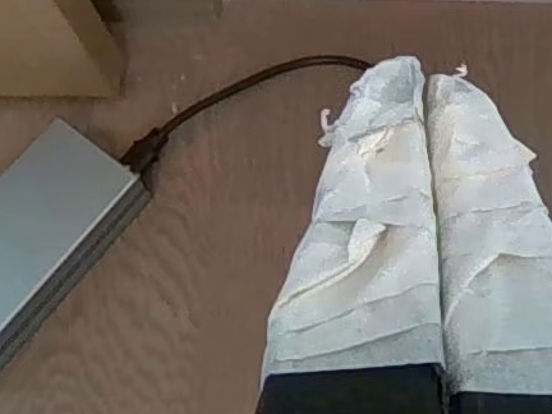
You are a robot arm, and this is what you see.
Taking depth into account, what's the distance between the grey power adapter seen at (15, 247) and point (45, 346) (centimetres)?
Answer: roughly 9.1 cm
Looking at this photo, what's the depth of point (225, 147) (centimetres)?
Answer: roughly 78.4 cm
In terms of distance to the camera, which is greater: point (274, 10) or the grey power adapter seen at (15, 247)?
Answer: point (274, 10)
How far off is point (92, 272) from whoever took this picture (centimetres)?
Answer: roughly 75.5 cm
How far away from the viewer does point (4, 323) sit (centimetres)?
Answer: roughly 69.2 cm
